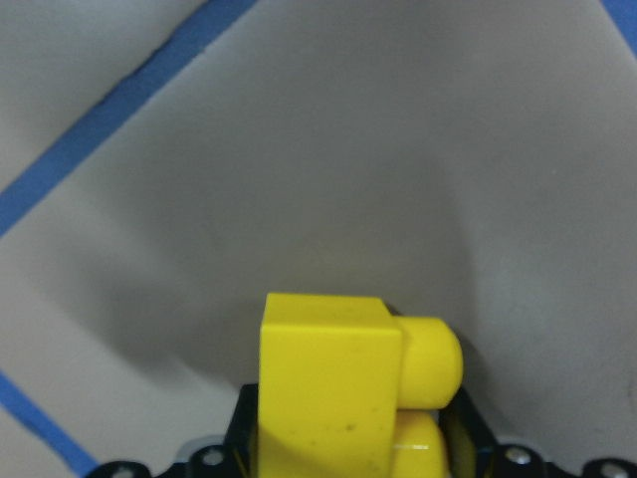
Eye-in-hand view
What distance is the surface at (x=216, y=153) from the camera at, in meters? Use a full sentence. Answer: The surface at (x=216, y=153) has a depth from the camera of 0.150 meters.
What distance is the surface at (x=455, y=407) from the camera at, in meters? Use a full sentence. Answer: The surface at (x=455, y=407) has a depth from the camera of 0.139 meters.
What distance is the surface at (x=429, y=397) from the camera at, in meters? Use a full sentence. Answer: The surface at (x=429, y=397) has a depth from the camera of 0.133 meters.
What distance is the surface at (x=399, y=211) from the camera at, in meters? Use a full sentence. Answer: The surface at (x=399, y=211) has a depth from the camera of 0.155 meters.
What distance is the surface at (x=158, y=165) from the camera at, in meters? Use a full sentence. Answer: The surface at (x=158, y=165) has a depth from the camera of 0.149 meters.
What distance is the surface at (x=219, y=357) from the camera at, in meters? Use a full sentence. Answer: The surface at (x=219, y=357) has a depth from the camera of 0.161 meters.
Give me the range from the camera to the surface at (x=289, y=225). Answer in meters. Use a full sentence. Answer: Along the camera's viewing axis, the surface at (x=289, y=225) is 0.155 meters out.
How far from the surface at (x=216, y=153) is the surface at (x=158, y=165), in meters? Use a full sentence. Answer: As the crow flies, the surface at (x=158, y=165) to the surface at (x=216, y=153) is 0.019 meters.
